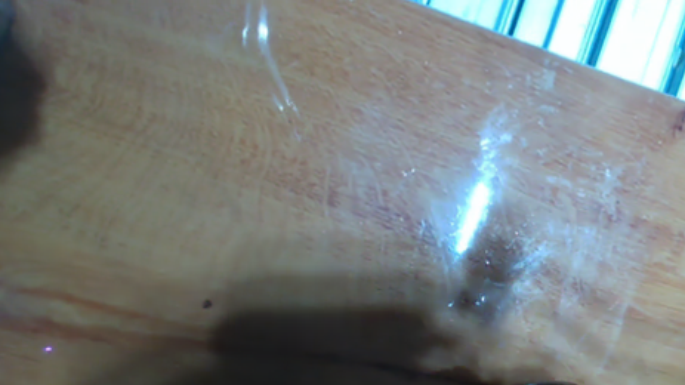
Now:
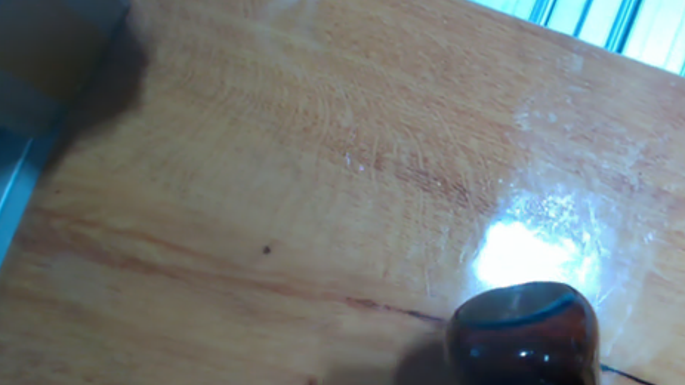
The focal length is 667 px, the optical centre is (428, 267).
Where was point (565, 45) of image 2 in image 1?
[535, 58]
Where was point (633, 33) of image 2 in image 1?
[608, 40]
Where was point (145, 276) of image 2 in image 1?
[64, 341]
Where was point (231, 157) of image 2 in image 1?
[157, 198]
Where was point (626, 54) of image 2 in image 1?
[601, 66]
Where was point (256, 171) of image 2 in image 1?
[188, 212]
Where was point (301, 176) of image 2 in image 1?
[242, 217]
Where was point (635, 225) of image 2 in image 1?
[614, 258]
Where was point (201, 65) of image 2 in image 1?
[112, 88]
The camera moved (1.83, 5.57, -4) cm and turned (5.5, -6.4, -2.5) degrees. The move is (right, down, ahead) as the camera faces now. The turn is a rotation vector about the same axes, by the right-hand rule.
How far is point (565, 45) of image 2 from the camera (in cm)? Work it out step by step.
Match in image 1: (535, 58)
Lens distortion: small
With the camera's turn undone = (535, 58) rotated by (-5.5, 6.4, 2.5) degrees = (617, 129)
Disparity in y = 129 − 45 = 84 px
Pixels from centre = 129 − 267 = -138 px
Depth = (focal length × move down − pixels from centre × move ahead) / disparity = (667 × 5.57 − (-138) × (-4)) / 84 = (3715.19 − 552) / 84 = 3163.19 / 84 = 37.7 cm
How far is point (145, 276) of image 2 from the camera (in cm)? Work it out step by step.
Match in image 1: (64, 341)
Lens distortion: small
With the camera's turn undone = (64, 341) rotated by (-5.5, 6.4, 2.5) degrees = (147, 387)
Disparity in y = 387 − 276 = 111 px
Pixels from centre = 387 − 267 = 120 px
Depth = (focal length × move down − pixels from centre × move ahead) / disparity = (667 × 5.57 − 120 × (-4)) / 111 = (3715.19 − (-480)) / 111 = 4195.19 / 111 = 37.8 cm
